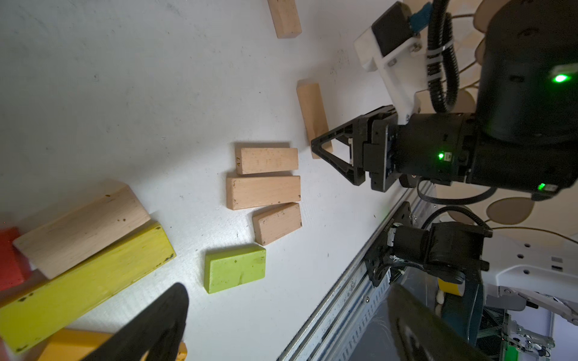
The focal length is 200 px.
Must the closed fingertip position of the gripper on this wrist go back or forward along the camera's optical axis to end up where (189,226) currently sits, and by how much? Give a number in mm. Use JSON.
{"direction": "forward", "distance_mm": 85}

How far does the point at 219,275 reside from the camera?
7.22 inches

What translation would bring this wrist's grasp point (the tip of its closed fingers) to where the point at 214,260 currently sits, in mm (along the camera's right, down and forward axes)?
(-66, 17, 85)

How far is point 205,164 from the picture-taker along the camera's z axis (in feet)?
0.613

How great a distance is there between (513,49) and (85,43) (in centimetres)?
27.5

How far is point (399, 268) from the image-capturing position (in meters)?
0.454

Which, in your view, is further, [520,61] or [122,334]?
[520,61]

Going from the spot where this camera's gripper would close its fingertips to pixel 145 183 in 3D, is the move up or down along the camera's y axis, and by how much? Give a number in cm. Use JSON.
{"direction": "up", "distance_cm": 4.8}

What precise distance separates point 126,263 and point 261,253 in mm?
112

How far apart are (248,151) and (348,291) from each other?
0.915ft

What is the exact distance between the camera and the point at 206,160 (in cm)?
18.8

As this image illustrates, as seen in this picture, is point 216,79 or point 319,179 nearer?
point 216,79

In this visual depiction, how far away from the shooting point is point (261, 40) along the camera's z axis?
0.727 feet

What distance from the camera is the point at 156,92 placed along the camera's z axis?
16.2cm

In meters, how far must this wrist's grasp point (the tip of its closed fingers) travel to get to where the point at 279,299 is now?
0.175

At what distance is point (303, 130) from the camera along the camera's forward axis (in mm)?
264

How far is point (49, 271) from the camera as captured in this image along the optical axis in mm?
122

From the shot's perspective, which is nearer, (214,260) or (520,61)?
(520,61)

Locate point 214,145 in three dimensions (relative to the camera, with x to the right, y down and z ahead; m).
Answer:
(-0.070, -0.031, 0.192)

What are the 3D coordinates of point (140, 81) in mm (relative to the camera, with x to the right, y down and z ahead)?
(-114, -71, 155)

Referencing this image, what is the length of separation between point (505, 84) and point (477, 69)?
472 mm

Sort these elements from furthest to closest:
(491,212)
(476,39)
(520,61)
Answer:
1. (491,212)
2. (476,39)
3. (520,61)

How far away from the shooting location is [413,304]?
0.077m

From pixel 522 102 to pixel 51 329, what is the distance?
323 mm

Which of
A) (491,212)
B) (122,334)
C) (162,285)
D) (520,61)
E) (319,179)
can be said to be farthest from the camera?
(491,212)

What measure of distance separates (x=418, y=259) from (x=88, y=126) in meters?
0.471

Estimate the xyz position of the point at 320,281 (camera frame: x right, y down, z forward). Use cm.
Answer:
(4.7, 13.8, 29.3)
